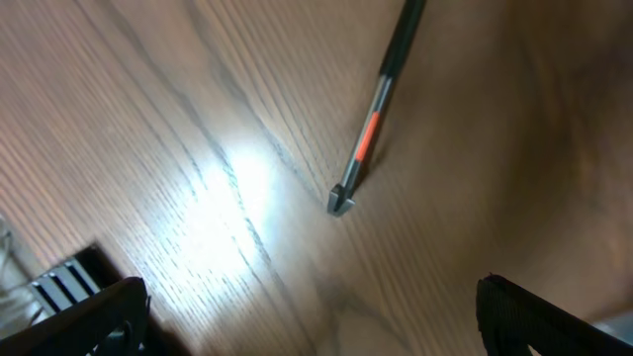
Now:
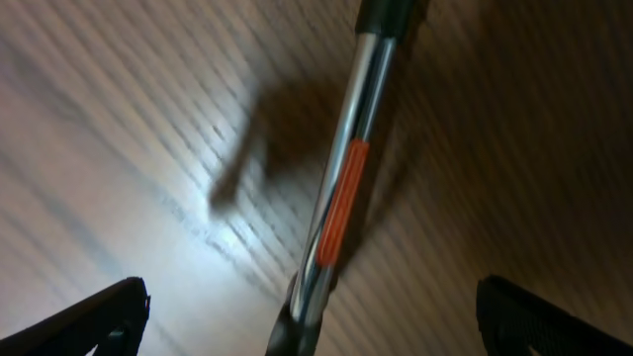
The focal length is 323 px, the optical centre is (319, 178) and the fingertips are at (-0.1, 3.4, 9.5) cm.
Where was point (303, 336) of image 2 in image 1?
[345, 194]
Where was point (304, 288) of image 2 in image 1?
[348, 173]
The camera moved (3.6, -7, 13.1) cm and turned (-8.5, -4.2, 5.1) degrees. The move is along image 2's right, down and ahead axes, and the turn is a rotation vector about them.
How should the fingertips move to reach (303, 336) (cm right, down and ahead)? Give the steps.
Match in image 1: (345, 194)
Lens distortion: small
Corrected for the turn = (345, 194) rotated by (8.5, 4.2, -5.1) degrees = (368, 142)
Disparity in y = 142 - 336 = -194 px
Pixels from centre = 142 - 178 = -36 px
Depth = (focal length * move down - pixels from centre * move ahead) / disparity = (323 * (-7) - (-36) * 13.1) / (-194) = (-2261 - (-471.6)) / (-194) = -1789.4 / (-194) = 9.2 cm
Right of the camera = (x - centre x) * depth / focal length = (303 - 319) * 9.2 / 323 = -0.5 cm
Down from the camera = (y - centre y) * depth / focal length = (336 - 178) * 9.2 / 323 = 4.5 cm
Offset = (right, down, depth) - fingertips = (-0.5, 4.5, 9.2) - (-0.1, 3.4, 9.5) = (-0.4, 1.1, -0.3) cm
Would closing now pinch that exact spot? yes
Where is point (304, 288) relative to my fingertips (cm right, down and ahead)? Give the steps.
Match in image 1: (348, 173)
Lens distortion: small
Corrected for the turn = (348, 173) rotated by (8.5, 4.2, -5.1) degrees = (370, 121)
Disparity in y = 121 - 288 = -167 px
Pixels from centre = 121 - 178 = -57 px
Depth = (focal length * move down - pixels from centre * move ahead) / disparity = (323 * (-7) - (-57) * 13.1) / (-167) = (-2261 - (-746.7)) / (-167) = -1514.3 / (-167) = 9.1 cm
Right of the camera = (x - centre x) * depth / focal length = (304 - 319) * 9.1 / 323 = -0.4 cm
Down from the camera = (y - centre y) * depth / focal length = (288 - 178) * 9.1 / 323 = 3.1 cm
Offset = (right, down, depth) - fingertips = (-0.4, 3.1, 9.1) - (-0.1, 3.4, 9.5) = (-0.3, -0.3, -0.4) cm
Would closing now pinch that exact spot? yes
